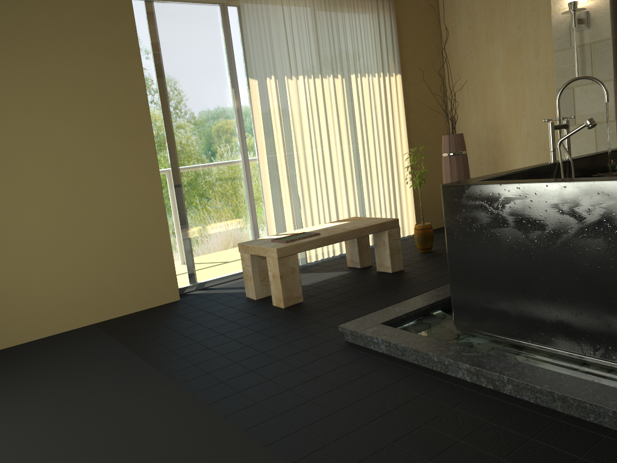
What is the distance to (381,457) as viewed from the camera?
1698mm

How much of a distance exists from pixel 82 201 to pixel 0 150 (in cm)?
57

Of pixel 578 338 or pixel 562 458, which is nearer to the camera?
pixel 562 458

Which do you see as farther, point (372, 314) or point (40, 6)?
point (40, 6)

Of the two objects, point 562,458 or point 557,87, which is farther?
point 557,87

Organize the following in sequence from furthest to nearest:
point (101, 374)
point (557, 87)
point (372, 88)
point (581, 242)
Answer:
point (372, 88)
point (557, 87)
point (101, 374)
point (581, 242)

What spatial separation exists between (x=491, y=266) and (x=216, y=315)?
1861 millimetres

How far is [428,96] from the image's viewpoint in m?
5.58

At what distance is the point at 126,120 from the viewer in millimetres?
3769

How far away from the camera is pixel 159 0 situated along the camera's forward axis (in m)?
4.04

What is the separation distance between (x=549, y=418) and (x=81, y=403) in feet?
6.37

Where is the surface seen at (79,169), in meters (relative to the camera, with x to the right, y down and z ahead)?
(-1.54, -0.37, 3.60)

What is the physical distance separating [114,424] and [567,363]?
1.85 metres

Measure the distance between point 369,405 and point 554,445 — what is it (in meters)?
0.66

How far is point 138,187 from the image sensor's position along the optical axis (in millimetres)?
3838

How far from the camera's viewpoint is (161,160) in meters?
4.11

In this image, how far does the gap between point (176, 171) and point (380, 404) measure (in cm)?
273

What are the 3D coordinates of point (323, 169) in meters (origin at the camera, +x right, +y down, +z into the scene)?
(0.14, -0.48, 4.77)

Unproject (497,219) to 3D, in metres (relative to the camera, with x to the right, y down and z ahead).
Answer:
(0.83, -0.02, 2.34)

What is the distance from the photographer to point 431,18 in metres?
5.57

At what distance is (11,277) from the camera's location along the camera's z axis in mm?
3387

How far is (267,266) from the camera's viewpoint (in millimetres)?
3810

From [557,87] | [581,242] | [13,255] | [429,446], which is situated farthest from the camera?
[557,87]
